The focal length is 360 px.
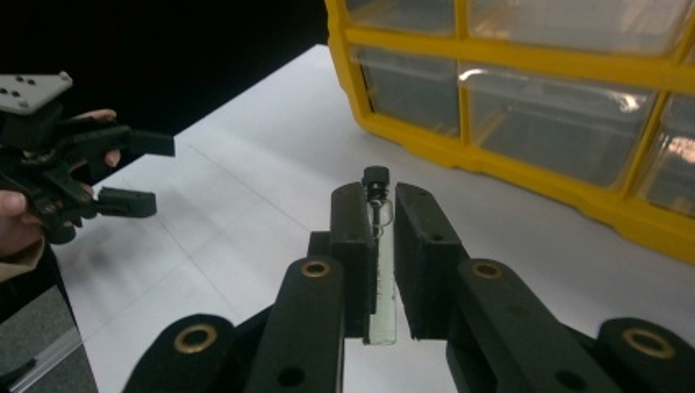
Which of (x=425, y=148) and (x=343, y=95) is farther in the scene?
(x=343, y=95)

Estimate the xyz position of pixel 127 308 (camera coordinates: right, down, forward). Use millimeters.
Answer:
(-196, 100, 315)

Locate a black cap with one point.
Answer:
(376, 177)

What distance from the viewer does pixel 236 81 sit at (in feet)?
4.036

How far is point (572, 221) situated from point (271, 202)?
269 millimetres

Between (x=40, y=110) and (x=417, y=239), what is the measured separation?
328mm

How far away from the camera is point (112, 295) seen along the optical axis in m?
0.330

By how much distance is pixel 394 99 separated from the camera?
0.355m

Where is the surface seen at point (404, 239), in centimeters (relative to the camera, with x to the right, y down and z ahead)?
(1.4, 1.1, 8.7)

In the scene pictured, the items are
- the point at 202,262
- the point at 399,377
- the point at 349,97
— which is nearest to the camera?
the point at 399,377

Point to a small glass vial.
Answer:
[379,271]

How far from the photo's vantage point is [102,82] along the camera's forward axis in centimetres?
98.1

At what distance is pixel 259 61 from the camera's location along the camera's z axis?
1.256m

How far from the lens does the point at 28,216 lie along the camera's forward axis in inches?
12.05

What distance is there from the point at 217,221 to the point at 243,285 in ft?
0.312

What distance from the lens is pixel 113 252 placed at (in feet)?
1.218

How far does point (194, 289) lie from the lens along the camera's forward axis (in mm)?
313

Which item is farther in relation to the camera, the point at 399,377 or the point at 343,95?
the point at 343,95

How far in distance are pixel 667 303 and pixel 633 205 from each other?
62 mm
